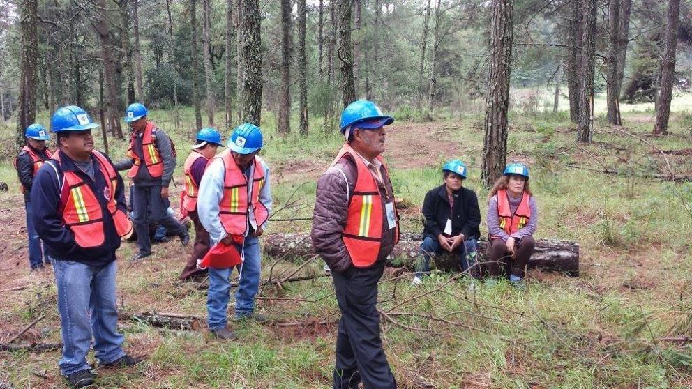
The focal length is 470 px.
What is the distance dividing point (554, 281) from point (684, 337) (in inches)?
70.3

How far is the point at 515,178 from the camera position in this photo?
546 centimetres

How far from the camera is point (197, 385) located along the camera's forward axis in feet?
11.4

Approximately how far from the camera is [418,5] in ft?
137

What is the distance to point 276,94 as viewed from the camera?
30.0 m

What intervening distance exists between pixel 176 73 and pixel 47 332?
30.7 metres

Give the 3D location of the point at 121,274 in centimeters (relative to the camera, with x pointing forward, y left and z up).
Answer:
(617, 294, -105)

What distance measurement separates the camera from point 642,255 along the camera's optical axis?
6.05m

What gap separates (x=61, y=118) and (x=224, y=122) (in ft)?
84.8

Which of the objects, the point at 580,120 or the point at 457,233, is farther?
the point at 580,120

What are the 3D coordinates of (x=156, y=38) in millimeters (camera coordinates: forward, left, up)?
(34312, 13783, 11347)

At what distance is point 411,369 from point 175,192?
8.32 m

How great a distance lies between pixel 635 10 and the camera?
900 inches

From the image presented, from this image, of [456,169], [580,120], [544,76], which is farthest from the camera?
[544,76]

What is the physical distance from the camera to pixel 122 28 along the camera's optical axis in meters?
17.8

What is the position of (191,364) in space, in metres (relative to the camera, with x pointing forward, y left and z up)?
(3.70, 1.21, -1.33)

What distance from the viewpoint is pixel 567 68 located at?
20.2m

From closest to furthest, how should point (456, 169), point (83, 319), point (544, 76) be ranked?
point (83, 319), point (456, 169), point (544, 76)

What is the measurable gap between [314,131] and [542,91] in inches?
1581

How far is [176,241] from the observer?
299 inches

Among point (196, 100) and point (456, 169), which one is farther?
point (196, 100)

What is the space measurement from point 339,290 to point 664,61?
57.0 ft

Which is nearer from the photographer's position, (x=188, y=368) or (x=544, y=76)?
(x=188, y=368)
